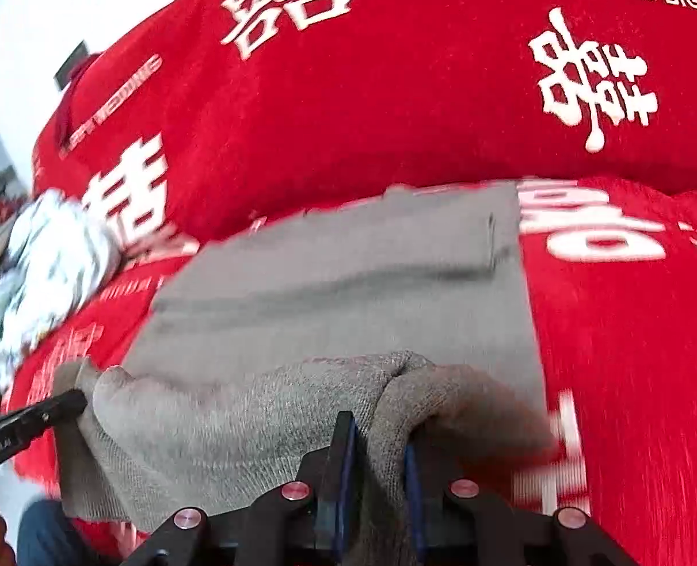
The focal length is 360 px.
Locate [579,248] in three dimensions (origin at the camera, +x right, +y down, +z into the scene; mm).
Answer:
(201, -38, 264)

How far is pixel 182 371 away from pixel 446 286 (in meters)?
0.235

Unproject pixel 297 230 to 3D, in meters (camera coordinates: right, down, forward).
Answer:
(-0.069, -0.072, 0.474)

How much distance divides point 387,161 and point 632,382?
404 millimetres

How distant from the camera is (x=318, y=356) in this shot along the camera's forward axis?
0.243m

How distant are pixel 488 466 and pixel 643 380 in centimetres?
11.0

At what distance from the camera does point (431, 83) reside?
0.400 metres

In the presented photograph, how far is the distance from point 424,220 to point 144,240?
0.629 m

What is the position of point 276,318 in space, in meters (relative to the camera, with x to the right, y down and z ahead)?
(-0.061, 0.029, 0.295)

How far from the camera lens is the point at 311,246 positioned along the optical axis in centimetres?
39.0

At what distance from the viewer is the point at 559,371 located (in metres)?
0.175

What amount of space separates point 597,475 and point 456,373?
0.339 feet

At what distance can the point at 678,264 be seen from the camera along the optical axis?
0.210m

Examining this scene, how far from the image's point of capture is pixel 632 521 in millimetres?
96

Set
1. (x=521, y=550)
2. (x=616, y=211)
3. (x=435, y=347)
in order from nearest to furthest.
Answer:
(x=521, y=550) → (x=435, y=347) → (x=616, y=211)

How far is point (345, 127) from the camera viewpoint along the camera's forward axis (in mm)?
458

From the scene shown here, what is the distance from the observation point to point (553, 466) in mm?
136

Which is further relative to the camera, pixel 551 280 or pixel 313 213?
pixel 313 213

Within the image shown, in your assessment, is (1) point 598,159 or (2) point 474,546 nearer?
(2) point 474,546

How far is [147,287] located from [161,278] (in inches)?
1.30

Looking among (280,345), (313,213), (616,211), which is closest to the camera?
(280,345)

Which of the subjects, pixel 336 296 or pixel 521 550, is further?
pixel 336 296

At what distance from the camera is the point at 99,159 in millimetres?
671
